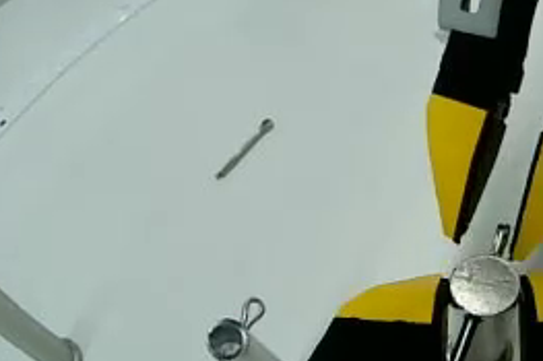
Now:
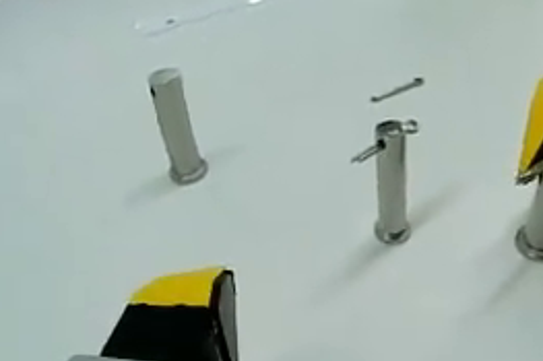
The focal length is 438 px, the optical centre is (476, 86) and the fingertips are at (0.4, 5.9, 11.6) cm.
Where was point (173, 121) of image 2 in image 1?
[18, 330]
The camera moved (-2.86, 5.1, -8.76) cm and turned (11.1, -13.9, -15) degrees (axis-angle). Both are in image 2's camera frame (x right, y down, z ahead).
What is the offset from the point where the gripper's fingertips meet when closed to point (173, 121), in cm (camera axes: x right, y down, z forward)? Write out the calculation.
Match in image 1: (18, 330)
Lens distortion: too large to triangulate
Depth ≈ 19.5 cm
Right of the camera ≈ -16.3 cm
Down from the camera ≈ 1.9 cm
From the fingertips = (right, down, depth) - fingertips = (-16.3, 1.9, 19.5) - (0.4, 5.9, 11.6) = (-16.7, -4.0, 7.9) cm
Is that point where the fingertips would close? no
